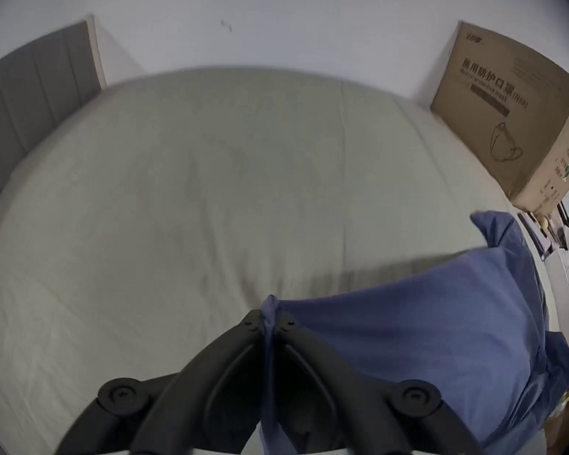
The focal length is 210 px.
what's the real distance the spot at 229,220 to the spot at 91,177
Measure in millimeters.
It comes to 246 mm.

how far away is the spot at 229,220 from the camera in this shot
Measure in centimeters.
Depth: 20.7 cm.

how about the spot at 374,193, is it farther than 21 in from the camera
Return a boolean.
False

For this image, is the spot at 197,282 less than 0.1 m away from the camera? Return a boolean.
False

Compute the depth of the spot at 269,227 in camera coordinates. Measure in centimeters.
20.8 cm, roughly.

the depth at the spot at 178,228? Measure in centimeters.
I'd say 19.3 cm.

